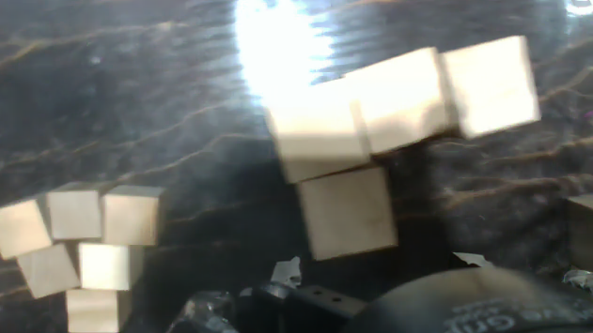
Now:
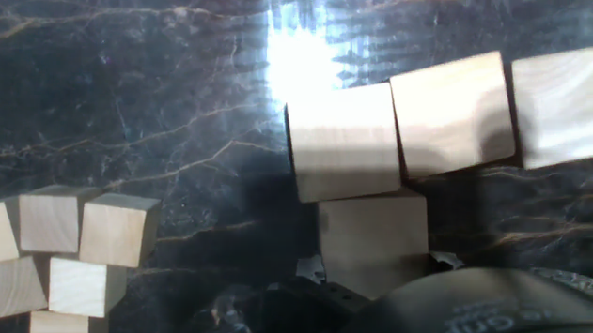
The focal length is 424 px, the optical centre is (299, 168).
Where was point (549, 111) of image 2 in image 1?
[477, 91]
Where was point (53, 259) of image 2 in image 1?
[81, 244]
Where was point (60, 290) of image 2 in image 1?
[90, 270]
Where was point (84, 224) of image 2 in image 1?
[106, 213]
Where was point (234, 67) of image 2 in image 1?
[217, 70]
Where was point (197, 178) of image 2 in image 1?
[194, 167]
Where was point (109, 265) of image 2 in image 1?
[130, 246]
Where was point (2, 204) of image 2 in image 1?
[34, 201]
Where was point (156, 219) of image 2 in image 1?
[165, 205]
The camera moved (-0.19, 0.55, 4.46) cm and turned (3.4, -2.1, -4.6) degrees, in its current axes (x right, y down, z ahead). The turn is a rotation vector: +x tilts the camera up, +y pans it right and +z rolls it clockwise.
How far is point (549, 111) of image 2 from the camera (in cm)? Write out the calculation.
In image 1: (477, 91)
Lens distortion: small
With the camera's turn undone = (477, 91) rotated by (-3.4, 2.1, 4.6) degrees = (499, 131)
Shift in x = 499 - 549 = -50 px
Pixels from centre = 499 - 299 = 200 px
Depth = (focal length * move right - pixels from centre * move ahead) / shift = (424 * (-0.19) - 200 * 4.46) / (-50) = (-80.56 - 892) / (-50) = -972.56 / (-50) = 19.5 cm
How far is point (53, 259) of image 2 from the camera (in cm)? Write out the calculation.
In image 1: (81, 244)
Lens distortion: small
With the camera's turn undone = (81, 244) rotated by (-3.4, 2.1, 4.6) degrees = (92, 252)
Shift in x = 92 - 53 = 39 px
Pixels from centre = 92 - 299 = -207 px
Depth = (focal length * move right - pixels from centre * move ahead) / shift = (424 * (-0.19) - (-207) * 4.46) / 39 = (-80.56 - (-923.22)) / 39 = 842.66 / 39 = 21.6 cm
